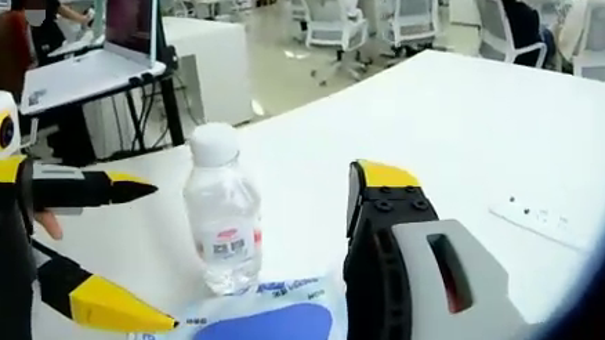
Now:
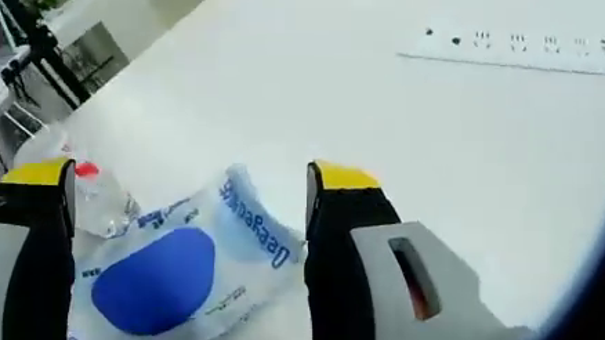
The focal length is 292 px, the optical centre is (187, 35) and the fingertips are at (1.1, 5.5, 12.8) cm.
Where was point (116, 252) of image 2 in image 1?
[227, 308]
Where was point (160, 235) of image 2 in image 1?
[282, 305]
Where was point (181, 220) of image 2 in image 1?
[304, 296]
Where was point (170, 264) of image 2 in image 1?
[288, 332]
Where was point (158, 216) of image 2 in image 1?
[281, 287]
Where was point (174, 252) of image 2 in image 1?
[291, 324]
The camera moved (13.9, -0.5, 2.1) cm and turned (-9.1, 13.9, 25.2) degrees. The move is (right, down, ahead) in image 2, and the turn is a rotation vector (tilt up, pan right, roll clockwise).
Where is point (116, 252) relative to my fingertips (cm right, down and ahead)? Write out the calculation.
In image 1: (227, 308)
Lens distortion: too large to triangulate
Depth ≈ 19.0 cm
Right of the camera ≈ -5.9 cm
Down from the camera ≈ 18.2 cm
Offset = (right, down, depth) - fingertips = (-5.9, 18.2, 19.0) - (1.1, 5.5, 12.8) = (-7.0, 12.7, 6.2) cm
Is that point where the fingertips would close? no
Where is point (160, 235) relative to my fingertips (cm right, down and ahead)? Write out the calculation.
In image 1: (282, 305)
Lens distortion: too large to triangulate
Depth ≈ 19.0 cm
Right of the camera ≈ -2.1 cm
Down from the camera ≈ 15.7 cm
Offset = (right, down, depth) - fingertips = (-2.1, 15.7, 19.0) - (1.1, 5.5, 12.8) = (-3.2, 10.2, 6.2) cm
Is that point where the fingertips would close? no
